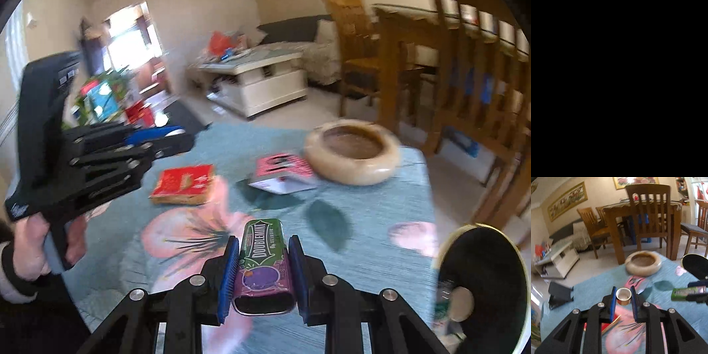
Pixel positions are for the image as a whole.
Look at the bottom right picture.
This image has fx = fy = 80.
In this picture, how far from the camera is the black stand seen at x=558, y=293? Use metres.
~0.218 m
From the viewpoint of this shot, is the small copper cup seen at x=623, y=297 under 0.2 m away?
yes
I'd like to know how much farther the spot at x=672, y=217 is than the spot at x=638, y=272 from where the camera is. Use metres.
~0.391 m
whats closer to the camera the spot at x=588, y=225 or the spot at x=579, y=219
the spot at x=588, y=225
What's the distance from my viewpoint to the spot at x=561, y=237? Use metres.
~2.273 m
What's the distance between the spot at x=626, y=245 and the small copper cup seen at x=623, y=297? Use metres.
~1.587 m
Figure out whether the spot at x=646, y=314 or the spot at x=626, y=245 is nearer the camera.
the spot at x=646, y=314
